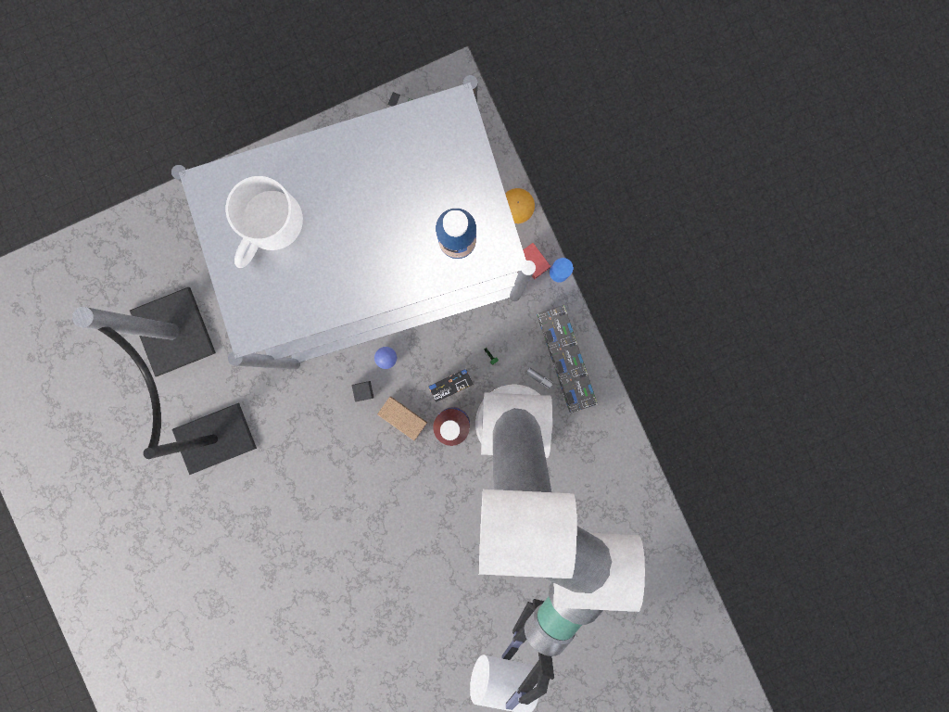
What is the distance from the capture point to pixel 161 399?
5.560 feet

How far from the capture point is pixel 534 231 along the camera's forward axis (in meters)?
1.703

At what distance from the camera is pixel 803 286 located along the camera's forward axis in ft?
7.944

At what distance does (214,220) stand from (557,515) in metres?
0.604

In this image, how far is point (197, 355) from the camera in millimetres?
1682

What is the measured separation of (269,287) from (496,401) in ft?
1.482

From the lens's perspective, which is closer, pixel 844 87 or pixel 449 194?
pixel 449 194

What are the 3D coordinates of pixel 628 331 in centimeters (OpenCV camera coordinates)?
(39.5, -6.3, 241.8)

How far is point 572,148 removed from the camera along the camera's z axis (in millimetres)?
2431

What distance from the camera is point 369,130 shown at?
4.202ft

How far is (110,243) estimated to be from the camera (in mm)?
1702

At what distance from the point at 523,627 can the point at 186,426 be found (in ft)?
2.269

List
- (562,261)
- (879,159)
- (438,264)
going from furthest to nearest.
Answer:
1. (879,159)
2. (562,261)
3. (438,264)

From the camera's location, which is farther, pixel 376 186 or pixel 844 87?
pixel 844 87

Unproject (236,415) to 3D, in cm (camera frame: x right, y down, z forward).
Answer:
(-42.2, 10.6, 167.9)

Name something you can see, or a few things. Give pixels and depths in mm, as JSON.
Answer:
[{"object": "block", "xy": [537, 260], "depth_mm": 1671}]

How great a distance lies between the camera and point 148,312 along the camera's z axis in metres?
1.684

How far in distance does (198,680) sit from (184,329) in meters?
0.625
